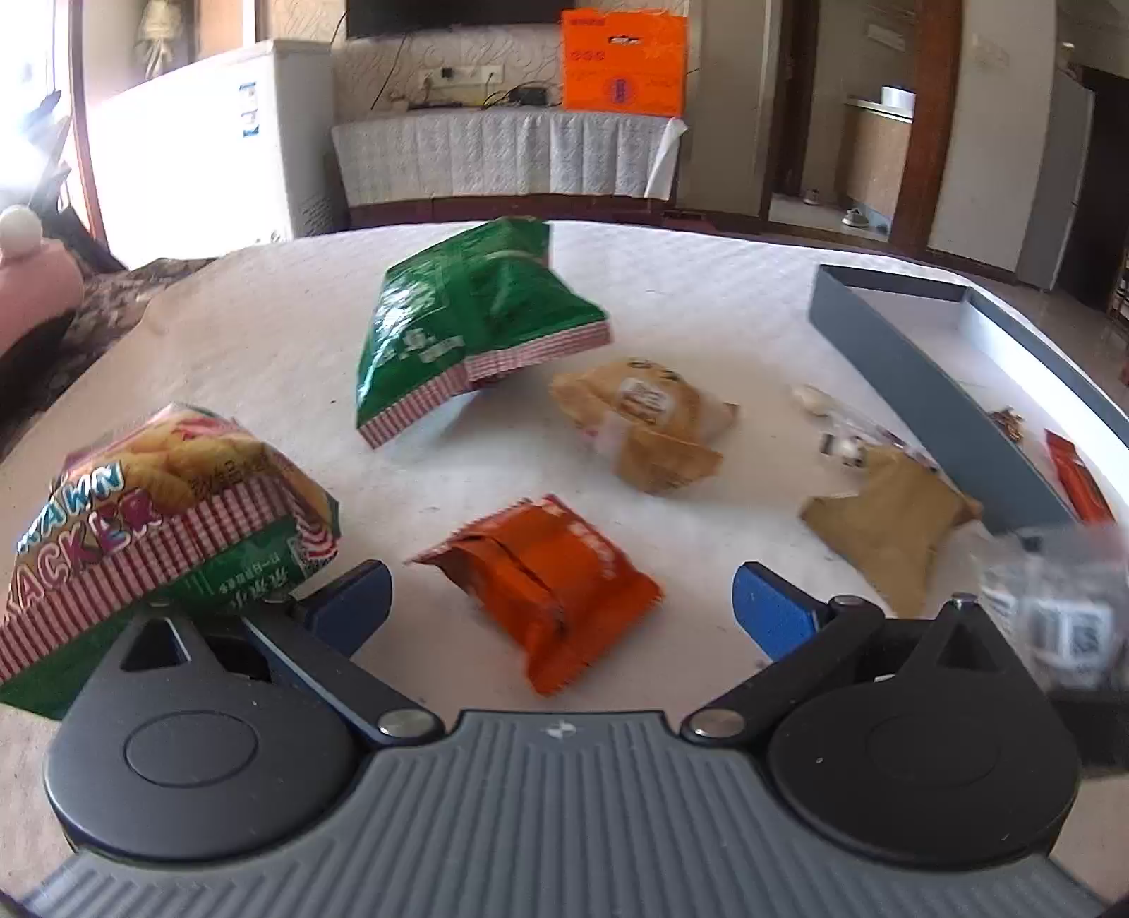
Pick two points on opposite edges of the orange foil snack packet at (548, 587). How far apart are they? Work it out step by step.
True span ≈ 5.4 cm
Edge pixels: (483, 519), (607, 648)
Span in pixels = √((607 - 483)² + (648 - 519)²) = 179 px
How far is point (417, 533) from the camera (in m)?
0.190
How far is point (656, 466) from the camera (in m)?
0.194
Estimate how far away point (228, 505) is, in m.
0.106
